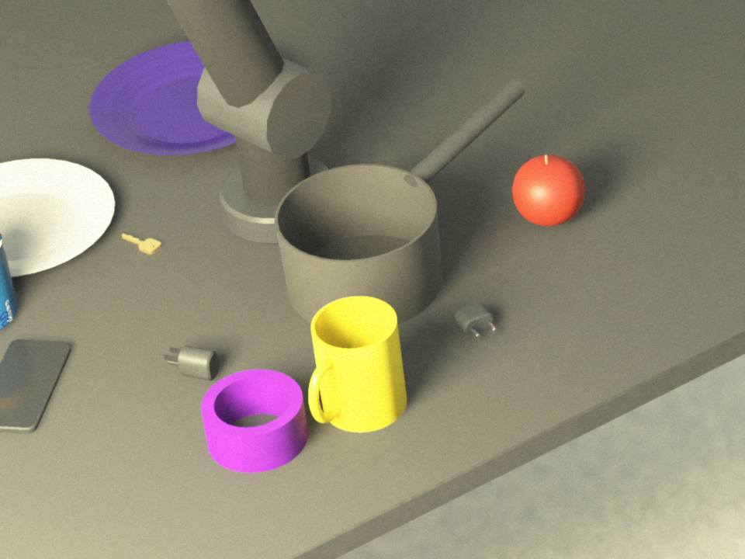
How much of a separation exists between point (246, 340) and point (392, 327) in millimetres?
232

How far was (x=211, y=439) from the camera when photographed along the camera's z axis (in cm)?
280.6

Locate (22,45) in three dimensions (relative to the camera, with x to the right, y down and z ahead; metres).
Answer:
(-0.426, -0.285, 3.467)

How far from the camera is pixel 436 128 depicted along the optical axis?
323.8 cm

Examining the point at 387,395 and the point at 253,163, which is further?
the point at 253,163

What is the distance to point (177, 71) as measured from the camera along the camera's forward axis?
11.063ft

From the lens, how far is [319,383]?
2.78 meters

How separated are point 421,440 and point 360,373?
94 millimetres

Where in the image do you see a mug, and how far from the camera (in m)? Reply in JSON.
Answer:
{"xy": [357, 365], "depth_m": 2.783}

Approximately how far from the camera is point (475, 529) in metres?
3.66

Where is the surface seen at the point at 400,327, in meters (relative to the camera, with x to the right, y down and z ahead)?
(0.029, 0.050, 2.961)

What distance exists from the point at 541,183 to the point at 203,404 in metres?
0.46

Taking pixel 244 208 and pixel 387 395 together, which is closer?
pixel 387 395

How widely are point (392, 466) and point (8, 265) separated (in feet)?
1.65

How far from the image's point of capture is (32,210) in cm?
318.7

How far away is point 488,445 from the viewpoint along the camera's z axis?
110.27 inches

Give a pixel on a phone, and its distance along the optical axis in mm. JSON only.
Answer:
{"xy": [29, 382], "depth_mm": 2939}

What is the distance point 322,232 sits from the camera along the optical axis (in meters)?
3.07
